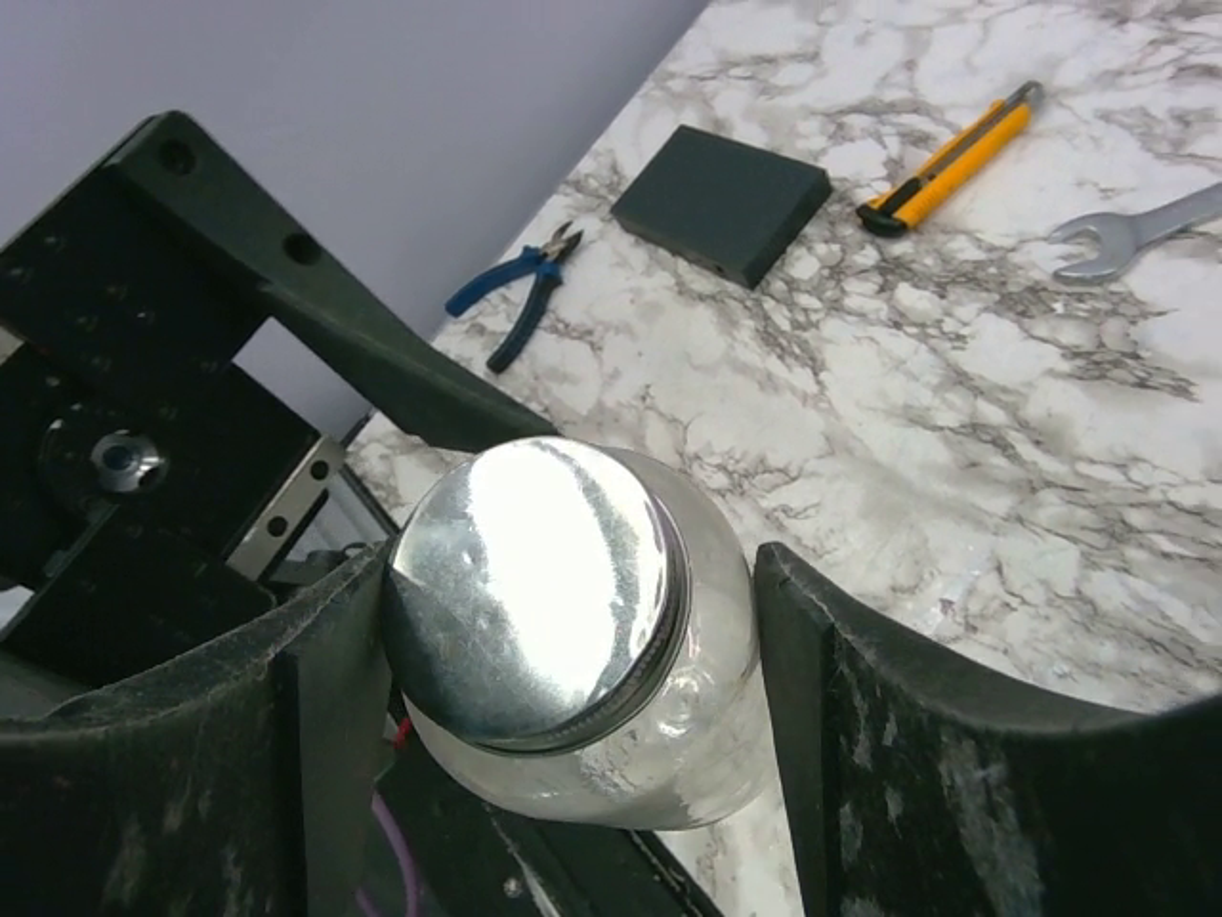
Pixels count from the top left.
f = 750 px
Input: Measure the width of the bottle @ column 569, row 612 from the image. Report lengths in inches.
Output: 2.5 in
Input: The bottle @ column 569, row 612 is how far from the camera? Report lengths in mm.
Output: 121 mm
